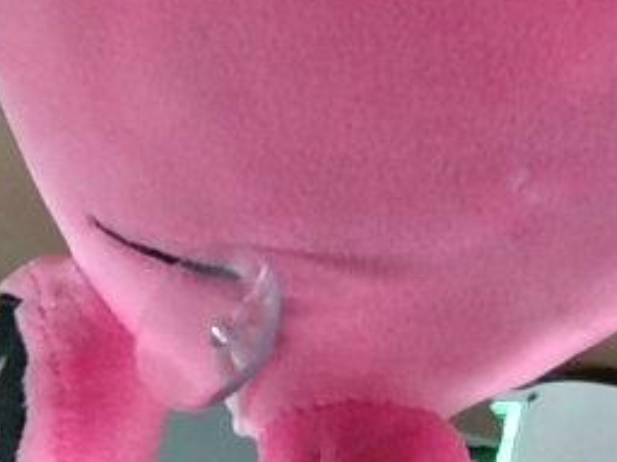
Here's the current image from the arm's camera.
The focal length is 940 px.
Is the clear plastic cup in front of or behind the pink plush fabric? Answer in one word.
Front
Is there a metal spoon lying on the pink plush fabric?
No, there isn't.
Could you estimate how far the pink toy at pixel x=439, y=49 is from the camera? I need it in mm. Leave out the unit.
137
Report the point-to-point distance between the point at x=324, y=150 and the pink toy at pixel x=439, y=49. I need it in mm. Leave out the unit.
23
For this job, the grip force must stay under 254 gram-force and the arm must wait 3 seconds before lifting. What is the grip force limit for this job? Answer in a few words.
254 gram-force
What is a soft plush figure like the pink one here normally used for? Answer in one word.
Play
